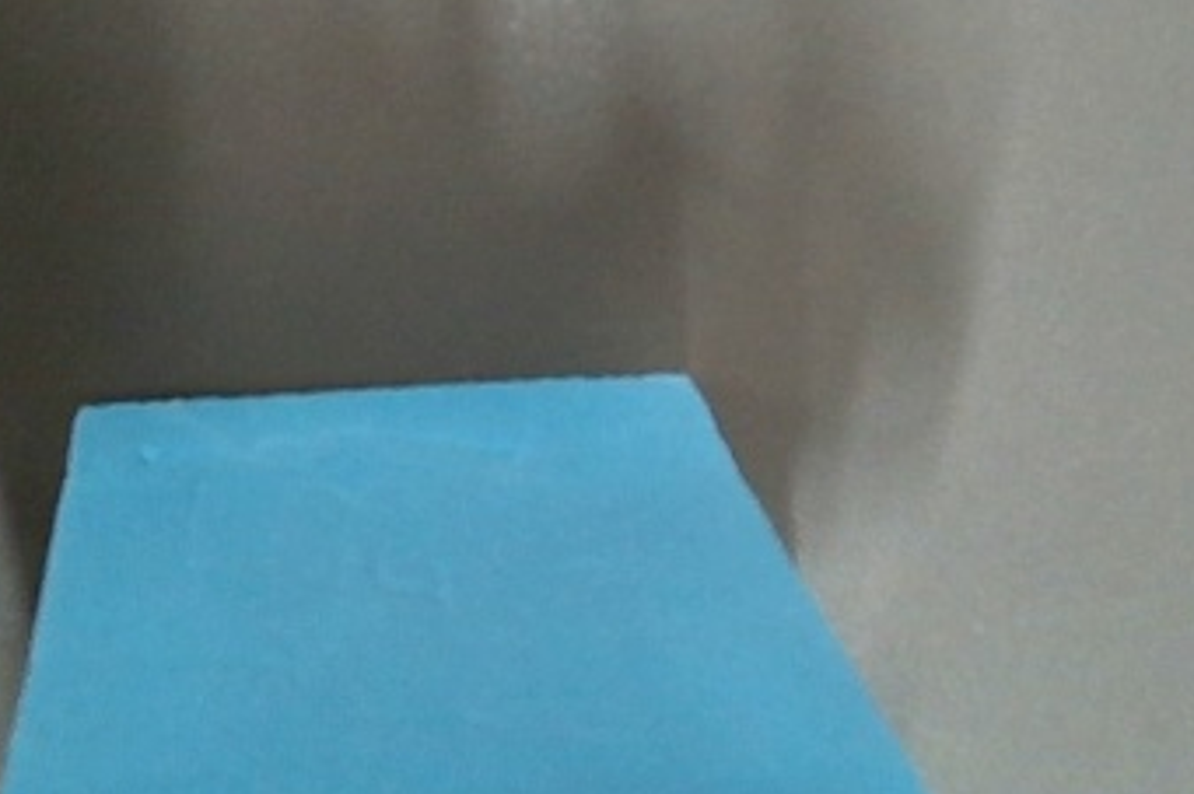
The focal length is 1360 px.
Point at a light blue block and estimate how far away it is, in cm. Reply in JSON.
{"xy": [456, 753], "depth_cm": 9.2}
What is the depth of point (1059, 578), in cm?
15.6
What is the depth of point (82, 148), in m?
0.12
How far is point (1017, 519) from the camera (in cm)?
15.1
